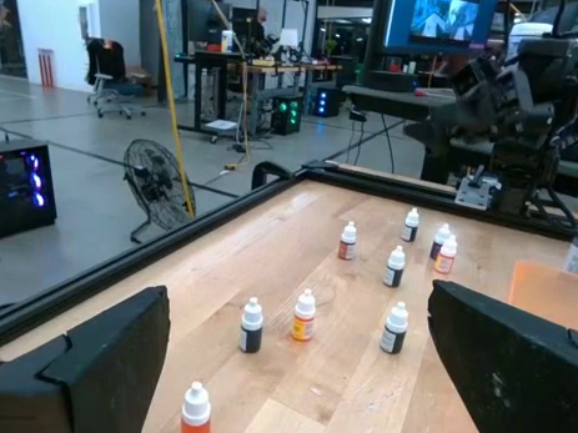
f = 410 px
In this picture, how far from the camera is the spot at pixel x=366, y=332? Give it in metres.
=> 0.397
Can you tell me whether the spot at pixel x=20, y=331 or the spot at pixel x=122, y=389 is closer to the camera?
=> spot at pixel x=122, y=389
distance from camera to the spot at pixel x=571, y=266? Give it in metres.
=> 0.506
distance from camera to the spot at pixel x=401, y=68? Give it in metres.
=> 1.248
Say how far the spot at pixel x=401, y=68 is from the spot at pixel x=366, y=332. Give it in metres.
=> 1.052
What's the camera's distance to the spot at pixel x=380, y=360? Give it in metres.
=> 0.363
From where this photo was taken, how far away is the spot at pixel x=367, y=174? Give it in metres.
=> 0.844
